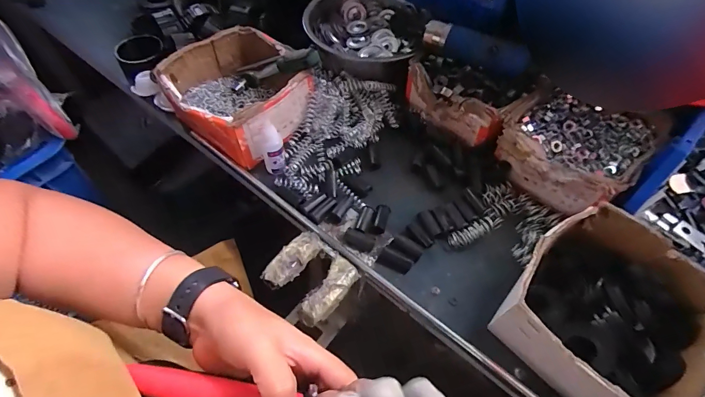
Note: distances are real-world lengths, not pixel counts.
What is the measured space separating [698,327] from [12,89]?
774 millimetres

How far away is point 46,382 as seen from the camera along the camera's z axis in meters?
0.212

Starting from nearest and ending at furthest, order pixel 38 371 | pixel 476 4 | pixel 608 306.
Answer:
pixel 38 371, pixel 608 306, pixel 476 4

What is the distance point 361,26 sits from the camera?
1.865 ft

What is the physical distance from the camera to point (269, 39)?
0.486 metres

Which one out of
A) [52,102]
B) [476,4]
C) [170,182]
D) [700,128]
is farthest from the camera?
[170,182]

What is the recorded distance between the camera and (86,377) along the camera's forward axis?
9.37 inches

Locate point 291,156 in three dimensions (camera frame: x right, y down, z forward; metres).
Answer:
(-0.076, -0.052, 0.468)

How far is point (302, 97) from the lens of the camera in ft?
1.525

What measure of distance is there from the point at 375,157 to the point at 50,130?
49.3 centimetres

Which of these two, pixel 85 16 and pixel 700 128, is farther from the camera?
pixel 85 16

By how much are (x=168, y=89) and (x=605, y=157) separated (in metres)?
0.508

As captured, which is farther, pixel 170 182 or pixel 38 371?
pixel 170 182

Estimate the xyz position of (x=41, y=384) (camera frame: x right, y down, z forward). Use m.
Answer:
(-0.172, 0.103, 0.209)

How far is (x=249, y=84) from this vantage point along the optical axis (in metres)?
0.519

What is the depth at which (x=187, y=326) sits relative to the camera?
28.4 centimetres

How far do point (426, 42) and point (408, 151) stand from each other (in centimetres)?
13.6

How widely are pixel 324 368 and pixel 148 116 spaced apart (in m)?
0.927

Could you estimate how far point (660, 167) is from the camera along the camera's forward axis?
1.177ft

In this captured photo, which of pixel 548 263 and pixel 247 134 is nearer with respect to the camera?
pixel 548 263

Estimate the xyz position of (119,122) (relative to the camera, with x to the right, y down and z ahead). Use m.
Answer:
(-0.635, -0.206, 1.031)

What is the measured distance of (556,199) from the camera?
1.378 feet

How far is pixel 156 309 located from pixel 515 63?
1.466ft
